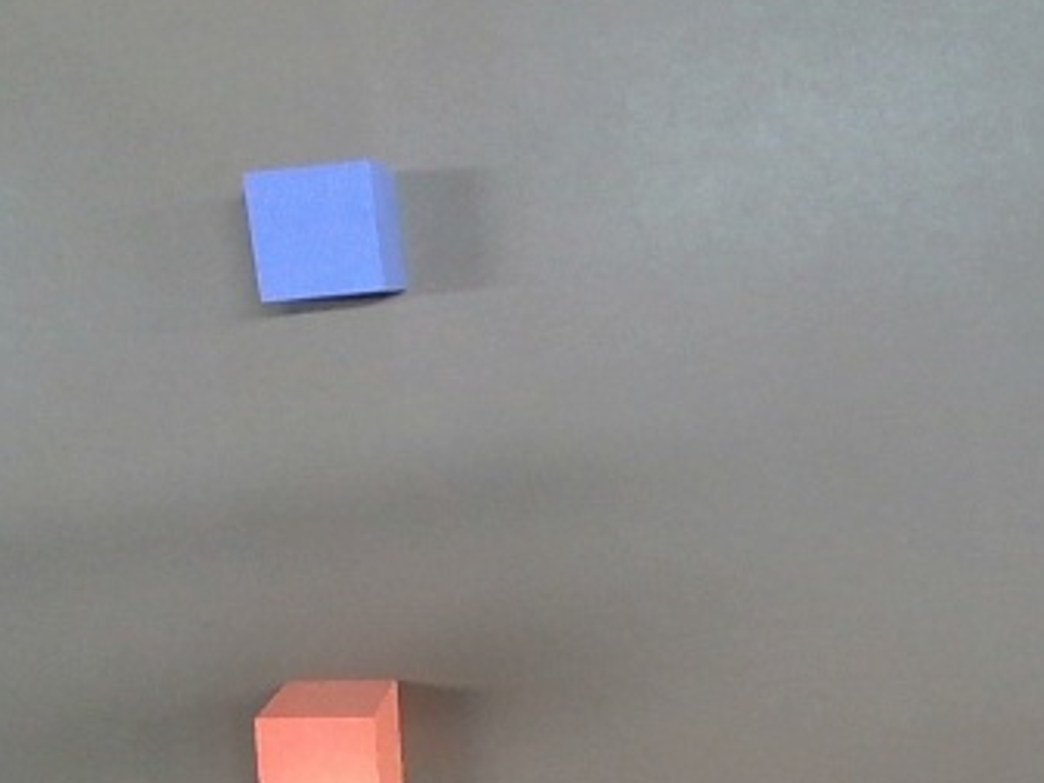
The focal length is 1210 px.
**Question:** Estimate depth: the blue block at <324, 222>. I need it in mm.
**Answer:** 564

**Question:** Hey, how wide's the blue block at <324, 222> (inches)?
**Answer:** 3

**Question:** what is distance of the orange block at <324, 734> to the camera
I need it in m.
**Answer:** 0.61

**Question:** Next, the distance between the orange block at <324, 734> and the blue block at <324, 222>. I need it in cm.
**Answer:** 25

